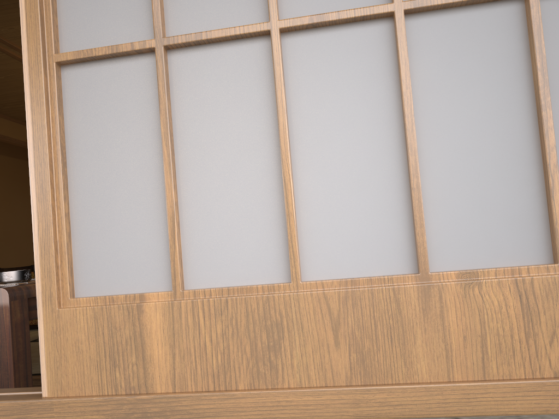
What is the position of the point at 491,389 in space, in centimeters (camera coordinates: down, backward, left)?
(17, -47, -21)

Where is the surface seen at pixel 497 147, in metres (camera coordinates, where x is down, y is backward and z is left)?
(-0.53, -3.53, -1.59)

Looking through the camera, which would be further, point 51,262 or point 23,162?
point 23,162

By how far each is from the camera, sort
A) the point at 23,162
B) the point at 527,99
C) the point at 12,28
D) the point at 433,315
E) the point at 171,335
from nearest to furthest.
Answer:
the point at 433,315
the point at 171,335
the point at 527,99
the point at 12,28
the point at 23,162

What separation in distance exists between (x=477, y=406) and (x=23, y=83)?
5.82 metres

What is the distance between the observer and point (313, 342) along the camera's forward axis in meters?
0.50

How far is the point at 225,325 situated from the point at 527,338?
0.30 meters

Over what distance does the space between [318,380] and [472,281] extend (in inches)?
7.3

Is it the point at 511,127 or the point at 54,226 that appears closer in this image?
the point at 54,226

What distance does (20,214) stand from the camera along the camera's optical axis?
7.62 m

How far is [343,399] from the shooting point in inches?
19.2

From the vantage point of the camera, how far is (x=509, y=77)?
3.40 meters

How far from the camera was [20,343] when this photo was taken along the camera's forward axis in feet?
4.17

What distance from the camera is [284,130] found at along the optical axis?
523mm

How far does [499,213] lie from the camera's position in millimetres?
3539

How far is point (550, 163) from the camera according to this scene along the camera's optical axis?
48 cm

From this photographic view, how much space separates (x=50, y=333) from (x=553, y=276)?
0.53 m

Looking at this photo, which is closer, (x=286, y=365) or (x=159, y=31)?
(x=286, y=365)

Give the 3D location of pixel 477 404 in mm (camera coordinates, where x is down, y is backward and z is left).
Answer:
(180, -469, -192)

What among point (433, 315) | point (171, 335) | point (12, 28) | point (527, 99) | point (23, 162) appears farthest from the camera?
point (23, 162)

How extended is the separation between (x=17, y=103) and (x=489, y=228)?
5.43 meters

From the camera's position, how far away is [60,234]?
56 cm

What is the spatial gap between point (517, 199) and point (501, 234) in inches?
12.8
